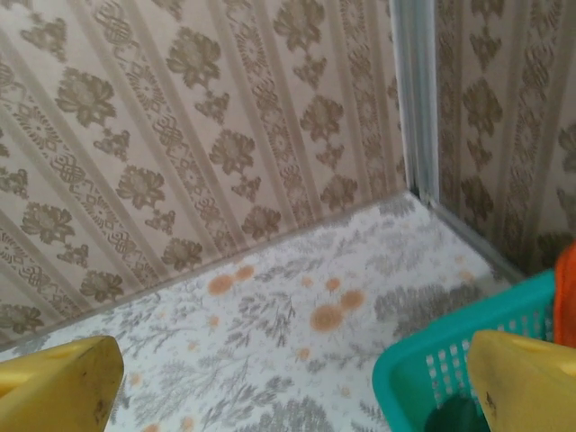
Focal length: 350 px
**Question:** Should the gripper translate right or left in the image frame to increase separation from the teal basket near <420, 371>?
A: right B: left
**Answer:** B: left

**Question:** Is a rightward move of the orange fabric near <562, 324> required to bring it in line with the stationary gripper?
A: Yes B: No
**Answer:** B: No

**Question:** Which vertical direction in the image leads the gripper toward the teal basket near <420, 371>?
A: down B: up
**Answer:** A: down

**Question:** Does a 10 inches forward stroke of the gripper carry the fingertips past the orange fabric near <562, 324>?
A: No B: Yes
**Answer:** B: Yes

